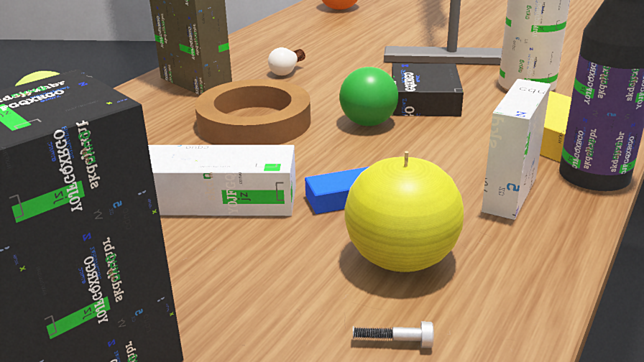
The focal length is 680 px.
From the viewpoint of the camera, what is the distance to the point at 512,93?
0.516 m

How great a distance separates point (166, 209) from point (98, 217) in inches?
8.22

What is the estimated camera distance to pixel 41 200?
11.82 inches

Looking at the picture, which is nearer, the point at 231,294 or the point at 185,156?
the point at 231,294

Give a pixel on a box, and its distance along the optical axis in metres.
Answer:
(514, 148), 0.492 metres

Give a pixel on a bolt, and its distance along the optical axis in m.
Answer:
[399,334], 0.400 m

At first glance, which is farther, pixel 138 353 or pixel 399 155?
pixel 399 155

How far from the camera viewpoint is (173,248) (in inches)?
19.54

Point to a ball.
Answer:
(369,96)

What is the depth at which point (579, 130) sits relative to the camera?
543mm

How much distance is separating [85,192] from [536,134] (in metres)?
0.345

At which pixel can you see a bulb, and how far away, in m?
(284, 60), 0.769 m

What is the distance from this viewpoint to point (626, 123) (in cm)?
52.4

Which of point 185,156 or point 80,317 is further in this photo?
point 185,156

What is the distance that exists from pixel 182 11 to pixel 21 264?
0.454 metres

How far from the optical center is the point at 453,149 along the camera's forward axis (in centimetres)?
62.3

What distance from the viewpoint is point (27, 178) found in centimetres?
29.2

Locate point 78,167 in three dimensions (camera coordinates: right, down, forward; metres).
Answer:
(-0.109, -0.006, 0.307)

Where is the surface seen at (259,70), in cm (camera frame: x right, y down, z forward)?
(-7.3, -13.0, 80.5)

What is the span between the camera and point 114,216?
0.329 meters

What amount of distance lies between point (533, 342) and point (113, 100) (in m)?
0.274
